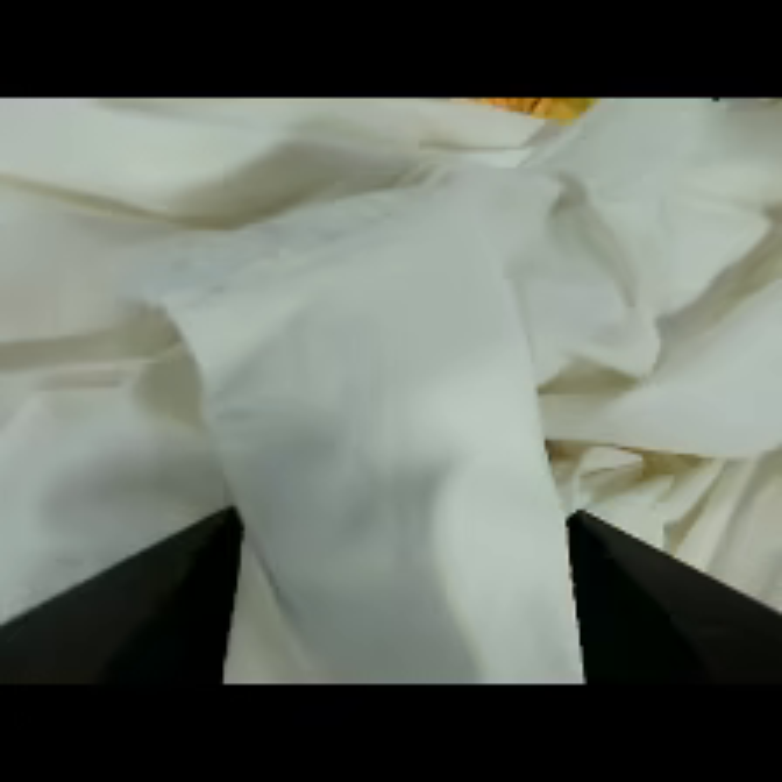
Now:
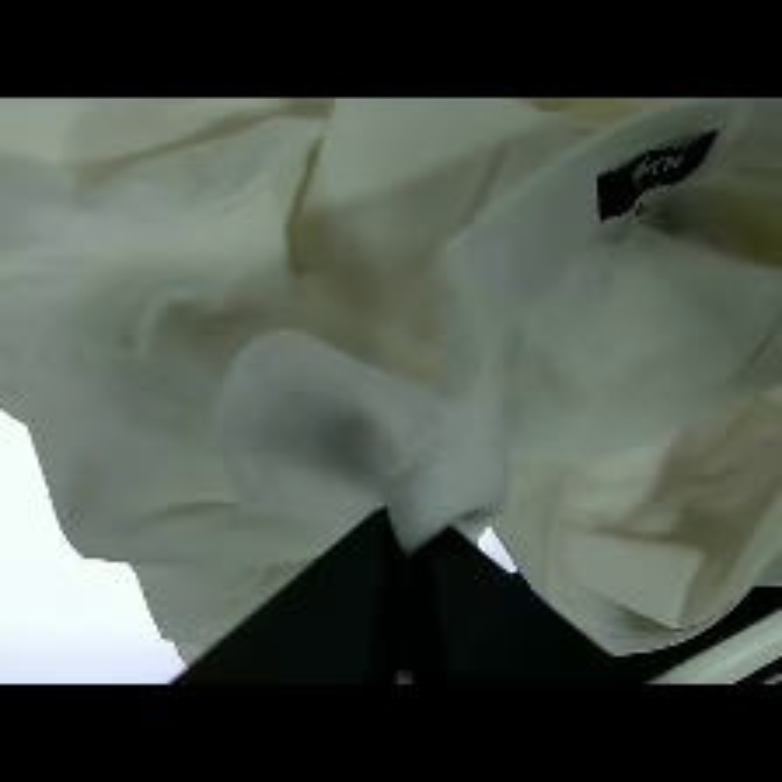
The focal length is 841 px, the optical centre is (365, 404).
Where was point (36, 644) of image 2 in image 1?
out of view
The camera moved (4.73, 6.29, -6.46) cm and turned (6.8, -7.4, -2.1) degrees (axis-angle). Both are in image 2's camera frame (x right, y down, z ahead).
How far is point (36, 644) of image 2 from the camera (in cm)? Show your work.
In image 1: out of view, so can't triangulate
Depth ≈ 34.5 cm
